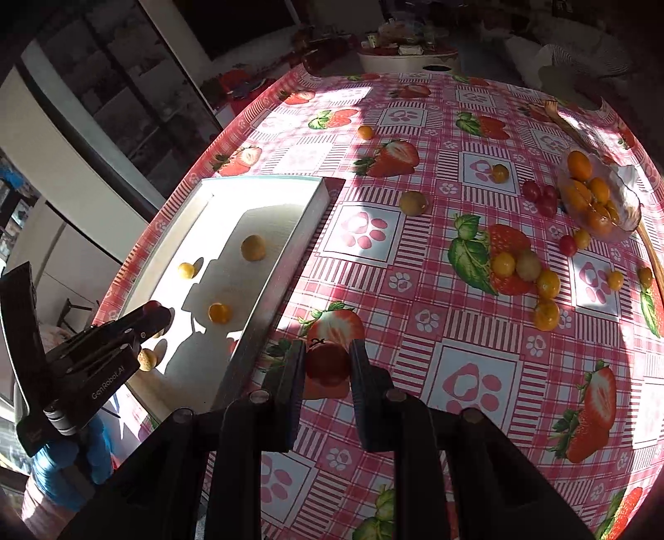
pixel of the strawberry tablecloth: column 477, row 374
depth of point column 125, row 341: 0.140 m.
